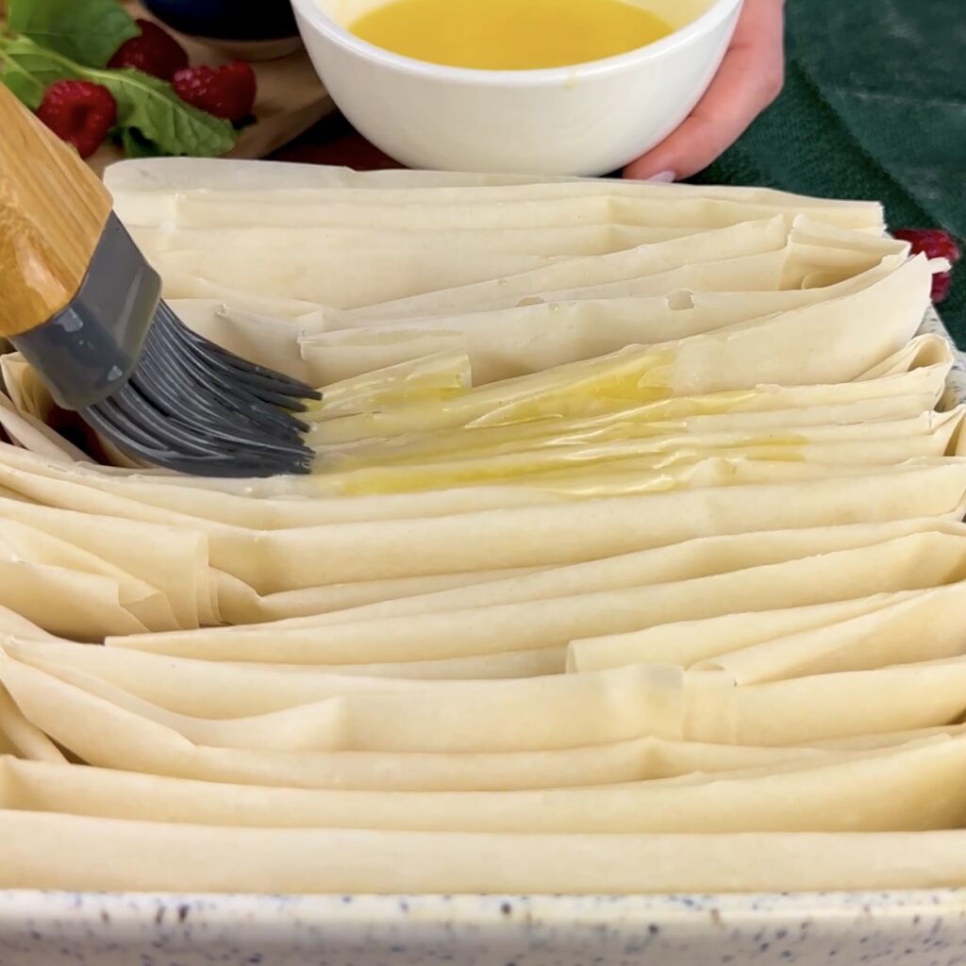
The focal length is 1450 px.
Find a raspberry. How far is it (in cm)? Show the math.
Pixel: (218, 89)
Endpoints: (171, 82), (254, 94)
Size in the image = sqrt((254 - 171)^2 + (94 - 82)^2) = 84 px
True size: about 2.1 cm
Distance = focal length * true size / size in the image = 1450 * 2.1 / 84 = 36.2 cm
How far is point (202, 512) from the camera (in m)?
0.272
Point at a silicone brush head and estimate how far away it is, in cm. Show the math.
Pixel: (163, 376)
Endpoints: (62, 310), (306, 473)
Size in the image = sqrt((306 - 62)^2 + (473 - 310)^2) = 293 px
True size: about 5.5 cm
Distance = focal length * true size / size in the image = 1450 * 5.5 / 293 = 27.2 cm
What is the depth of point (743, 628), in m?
0.258
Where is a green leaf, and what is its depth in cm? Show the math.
Pixel: (163, 114)
Endpoints: (82, 70), (227, 151)
Size in the image = sqrt((227 - 82)^2 + (151 - 70)^2) = 166 px
True size: about 4.2 cm
Distance = focal length * true size / size in the image = 1450 * 4.2 / 166 = 36.7 cm
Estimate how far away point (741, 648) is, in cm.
25.8
